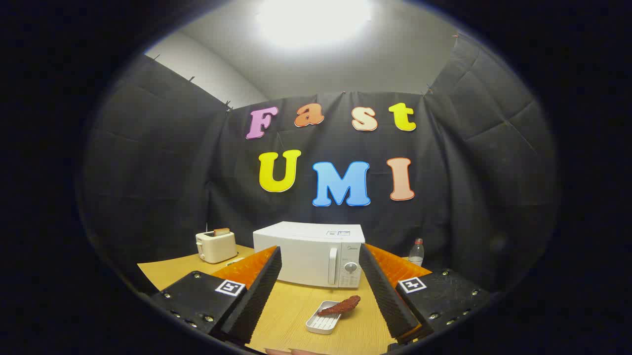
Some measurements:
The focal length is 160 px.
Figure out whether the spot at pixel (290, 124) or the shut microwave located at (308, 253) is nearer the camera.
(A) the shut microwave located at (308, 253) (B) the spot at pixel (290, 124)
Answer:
A
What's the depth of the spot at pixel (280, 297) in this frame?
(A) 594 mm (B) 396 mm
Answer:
B
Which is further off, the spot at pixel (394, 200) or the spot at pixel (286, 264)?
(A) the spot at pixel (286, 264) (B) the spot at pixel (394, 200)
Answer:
B
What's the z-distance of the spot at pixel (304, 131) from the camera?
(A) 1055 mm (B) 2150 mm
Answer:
A
